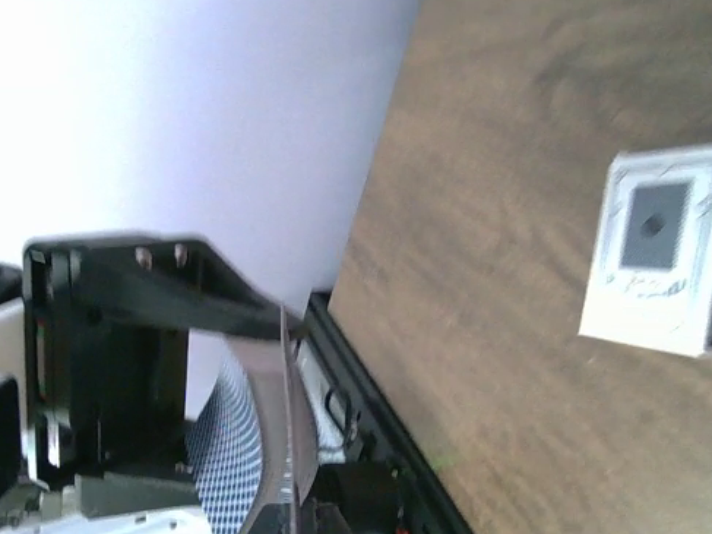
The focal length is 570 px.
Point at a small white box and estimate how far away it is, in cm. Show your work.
Position in the image: (673, 249)
Edges: (655, 349), (693, 146)
Size in the image = √((693 - 655)² + (349 - 146)²) = 207 px
Real size ≈ 9.0 cm
Depth = focal length × real size / size in the image = 570 × 9.0 / 207 = 24.8 cm
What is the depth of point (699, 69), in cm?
26.7
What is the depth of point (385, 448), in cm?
49.7
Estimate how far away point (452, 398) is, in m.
0.428
